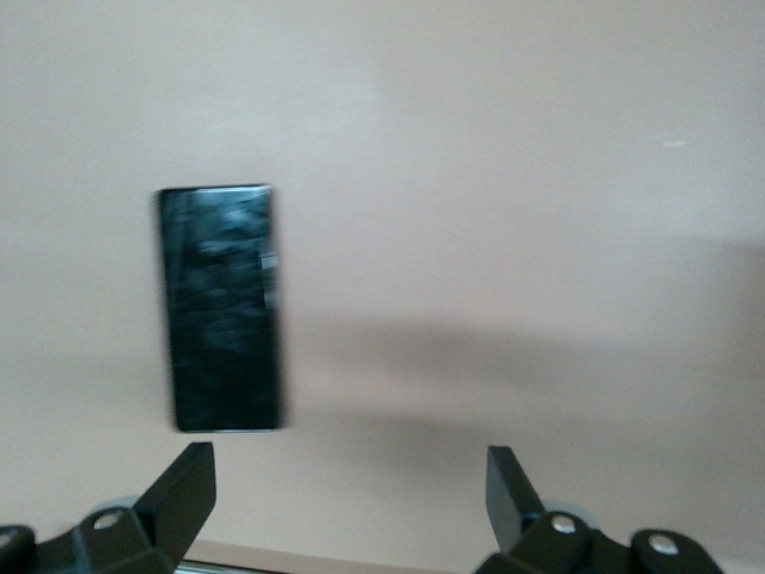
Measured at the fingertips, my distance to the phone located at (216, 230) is 19.0 cm.
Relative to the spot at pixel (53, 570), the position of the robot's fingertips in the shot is higher.
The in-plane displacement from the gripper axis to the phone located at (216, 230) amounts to 9.6 cm left and 8.1 cm up.
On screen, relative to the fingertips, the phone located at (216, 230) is higher.
